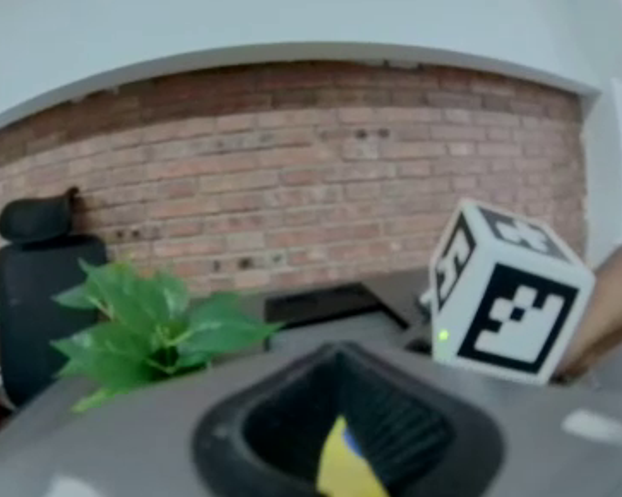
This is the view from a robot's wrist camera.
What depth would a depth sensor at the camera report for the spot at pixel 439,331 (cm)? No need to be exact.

13 cm.

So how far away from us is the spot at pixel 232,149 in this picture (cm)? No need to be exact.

70 cm.

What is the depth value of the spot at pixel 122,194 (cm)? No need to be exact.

71 cm.

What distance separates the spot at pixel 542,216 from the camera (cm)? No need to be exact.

80 cm.

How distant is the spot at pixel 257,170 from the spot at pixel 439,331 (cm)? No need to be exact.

69 cm.

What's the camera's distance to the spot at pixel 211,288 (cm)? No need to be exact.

78 cm.

